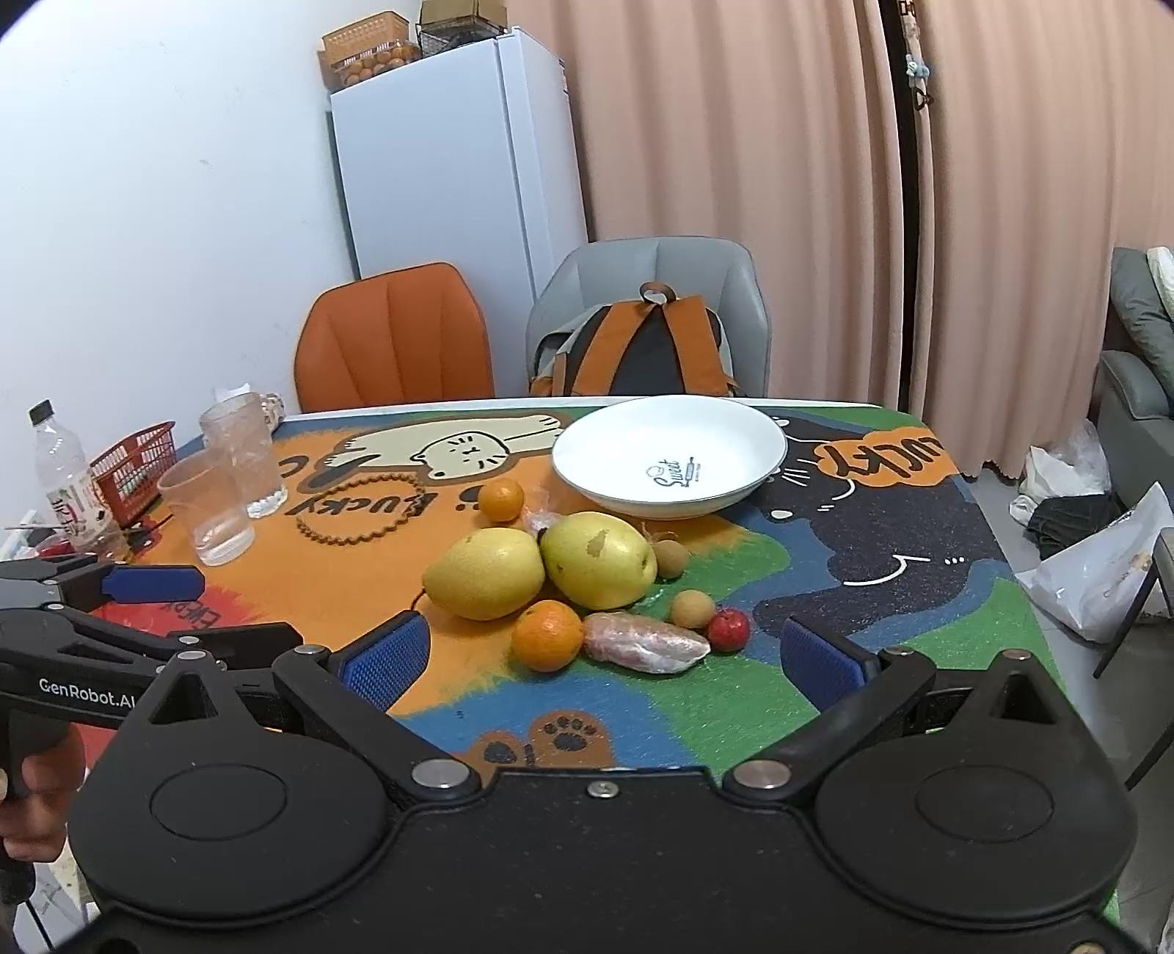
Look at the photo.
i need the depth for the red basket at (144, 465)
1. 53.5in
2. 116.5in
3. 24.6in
3
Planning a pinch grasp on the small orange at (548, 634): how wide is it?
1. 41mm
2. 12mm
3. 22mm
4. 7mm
1
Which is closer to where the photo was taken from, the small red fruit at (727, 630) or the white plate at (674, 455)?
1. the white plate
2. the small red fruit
2
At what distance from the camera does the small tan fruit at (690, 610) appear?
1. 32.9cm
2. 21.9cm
1
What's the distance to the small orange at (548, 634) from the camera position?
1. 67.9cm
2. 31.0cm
2
